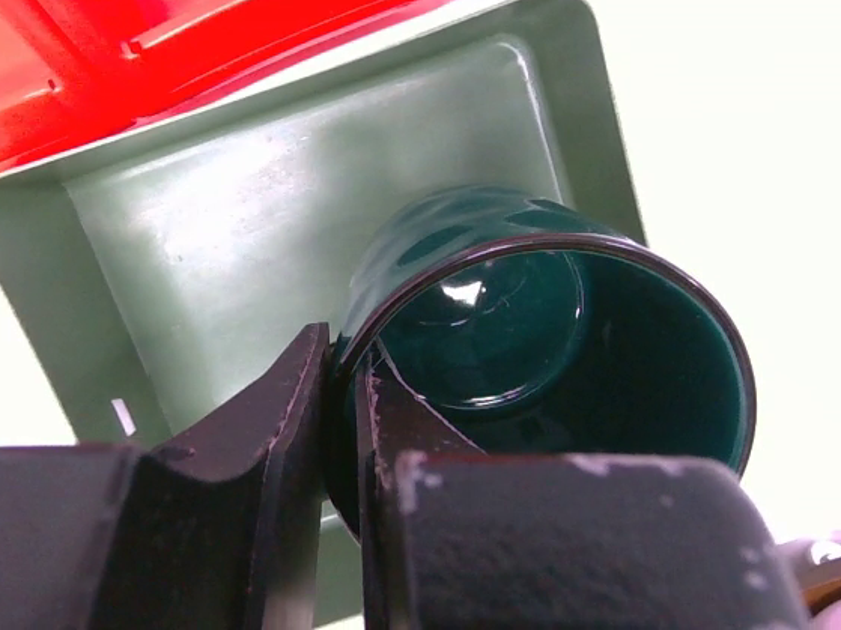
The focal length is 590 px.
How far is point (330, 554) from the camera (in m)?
0.054
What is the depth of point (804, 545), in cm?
27.0
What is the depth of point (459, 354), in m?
0.193
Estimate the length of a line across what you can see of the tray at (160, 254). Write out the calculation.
Real size: about 19.6 cm
Edge pixels: (25, 328), (615, 121)
Size in the image = sqrt((615 - 25)^2 + (328 - 121)^2) = 625 px
